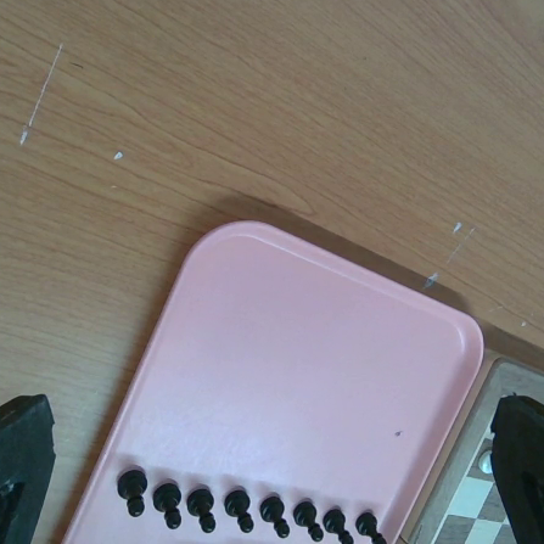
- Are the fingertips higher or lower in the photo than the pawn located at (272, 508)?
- higher
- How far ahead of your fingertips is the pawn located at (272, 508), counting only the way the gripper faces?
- ~5.0 inches
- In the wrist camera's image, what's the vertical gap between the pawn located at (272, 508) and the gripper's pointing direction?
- down 7.6 inches
